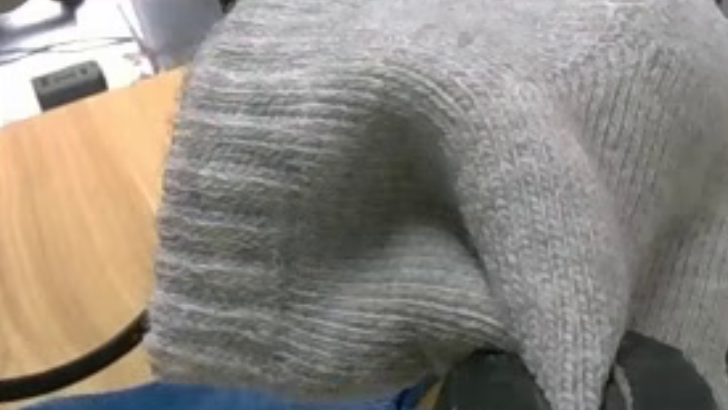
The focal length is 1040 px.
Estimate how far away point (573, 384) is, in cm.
8.3
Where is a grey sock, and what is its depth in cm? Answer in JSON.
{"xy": [464, 130], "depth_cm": 9.3}
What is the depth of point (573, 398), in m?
0.082
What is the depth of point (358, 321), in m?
0.102
